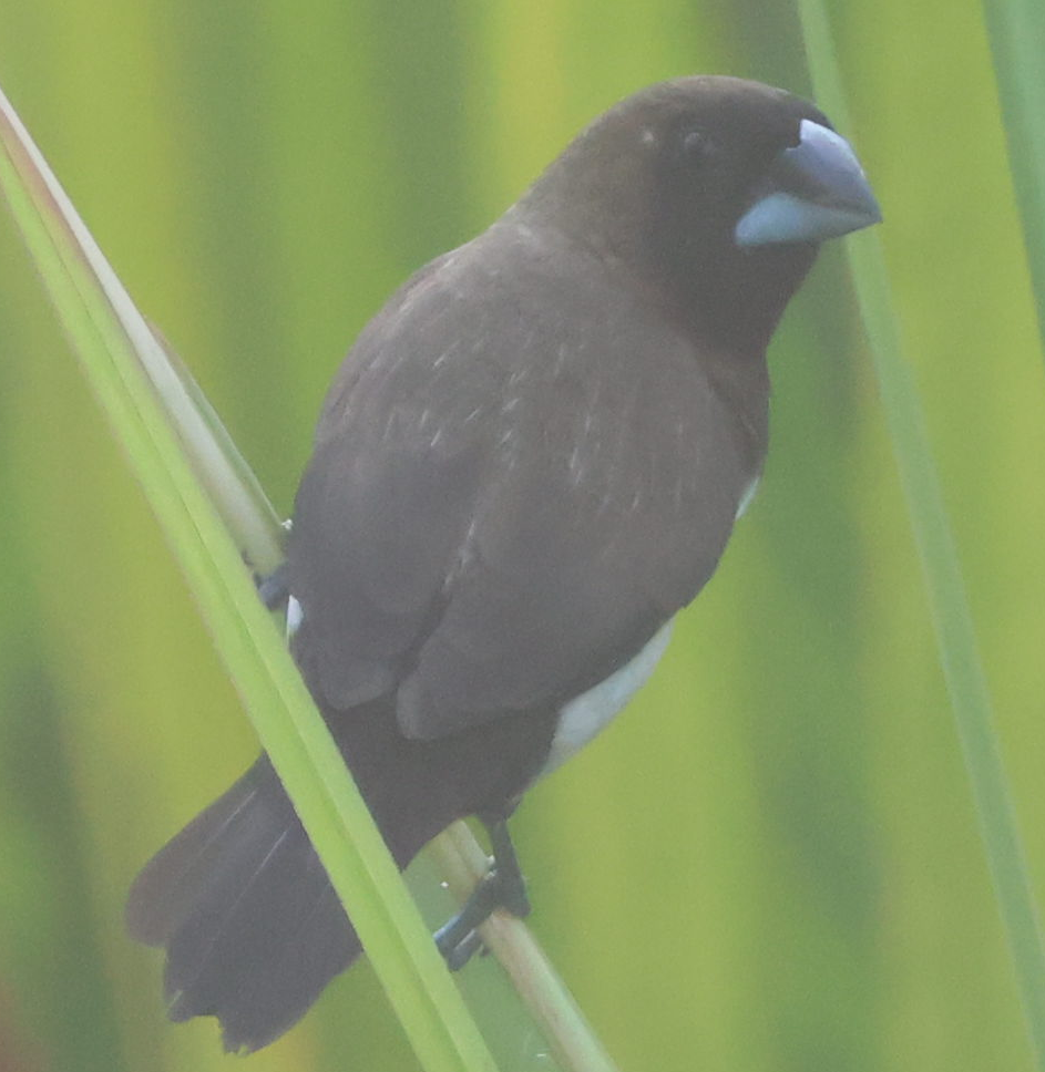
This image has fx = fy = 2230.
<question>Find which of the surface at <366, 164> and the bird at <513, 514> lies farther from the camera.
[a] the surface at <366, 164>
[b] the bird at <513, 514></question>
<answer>a</answer>
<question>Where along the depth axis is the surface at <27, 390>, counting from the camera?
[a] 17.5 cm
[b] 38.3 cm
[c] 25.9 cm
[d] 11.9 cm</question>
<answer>c</answer>
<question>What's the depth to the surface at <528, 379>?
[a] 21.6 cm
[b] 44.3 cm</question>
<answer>a</answer>
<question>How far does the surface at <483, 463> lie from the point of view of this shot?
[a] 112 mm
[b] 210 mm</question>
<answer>b</answer>
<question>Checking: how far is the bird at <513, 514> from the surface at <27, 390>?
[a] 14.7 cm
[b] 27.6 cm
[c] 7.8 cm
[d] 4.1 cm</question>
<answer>c</answer>
